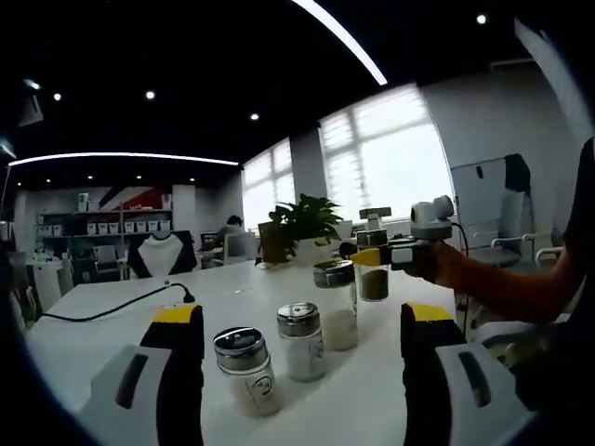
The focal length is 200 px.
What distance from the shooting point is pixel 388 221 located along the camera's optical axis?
227.0 cm

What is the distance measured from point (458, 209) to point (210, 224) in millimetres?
5349

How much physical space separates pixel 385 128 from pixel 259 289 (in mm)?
2490

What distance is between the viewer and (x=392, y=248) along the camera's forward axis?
10.64 inches

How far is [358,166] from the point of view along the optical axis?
2.52 metres

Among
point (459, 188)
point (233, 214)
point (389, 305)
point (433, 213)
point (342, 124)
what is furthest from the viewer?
point (233, 214)

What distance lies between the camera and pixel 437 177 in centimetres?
182.7

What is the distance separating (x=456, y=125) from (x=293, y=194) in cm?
271.4

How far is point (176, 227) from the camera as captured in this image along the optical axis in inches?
162.67

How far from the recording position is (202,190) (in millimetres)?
4965

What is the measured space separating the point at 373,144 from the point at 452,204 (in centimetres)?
242.4

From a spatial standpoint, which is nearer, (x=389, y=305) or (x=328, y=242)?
(x=389, y=305)

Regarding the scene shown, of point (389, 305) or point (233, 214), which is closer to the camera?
point (389, 305)

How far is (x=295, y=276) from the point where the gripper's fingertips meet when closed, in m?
0.63

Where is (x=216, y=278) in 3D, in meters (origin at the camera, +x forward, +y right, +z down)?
(0.795, -0.395, 0.256)

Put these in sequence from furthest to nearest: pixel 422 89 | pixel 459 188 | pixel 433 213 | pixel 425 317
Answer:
pixel 422 89
pixel 459 188
pixel 433 213
pixel 425 317

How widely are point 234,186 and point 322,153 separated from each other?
102.93 inches

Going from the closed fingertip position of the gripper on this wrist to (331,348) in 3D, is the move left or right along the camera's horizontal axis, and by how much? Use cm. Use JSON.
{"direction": "right", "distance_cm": 4.1}

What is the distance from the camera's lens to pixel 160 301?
0.43 m

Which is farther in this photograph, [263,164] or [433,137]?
[263,164]

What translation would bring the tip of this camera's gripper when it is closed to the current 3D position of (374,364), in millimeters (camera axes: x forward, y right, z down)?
(50, 86, 119)

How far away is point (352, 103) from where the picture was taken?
2441 millimetres

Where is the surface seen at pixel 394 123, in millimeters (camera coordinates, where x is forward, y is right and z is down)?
(2116, 1183, -1281)

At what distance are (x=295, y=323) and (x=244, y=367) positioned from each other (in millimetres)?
71

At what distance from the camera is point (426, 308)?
0.08 metres

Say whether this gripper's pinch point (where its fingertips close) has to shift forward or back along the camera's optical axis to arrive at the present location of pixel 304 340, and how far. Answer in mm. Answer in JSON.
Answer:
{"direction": "forward", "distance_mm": 44}

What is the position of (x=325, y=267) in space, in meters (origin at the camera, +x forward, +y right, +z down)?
(0.244, 0.028, 0.058)
